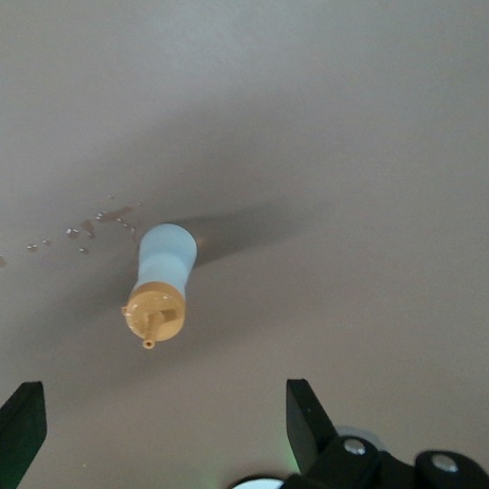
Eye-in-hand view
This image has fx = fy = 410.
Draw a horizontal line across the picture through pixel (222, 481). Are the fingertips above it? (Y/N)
Y
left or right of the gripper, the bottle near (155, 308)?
left
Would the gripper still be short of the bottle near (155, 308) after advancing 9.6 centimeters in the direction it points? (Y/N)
Y
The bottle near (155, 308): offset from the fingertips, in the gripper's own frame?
left 2.2 centimeters, down 2.7 centimeters and forward 19.9 centimeters
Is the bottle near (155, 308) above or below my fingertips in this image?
above
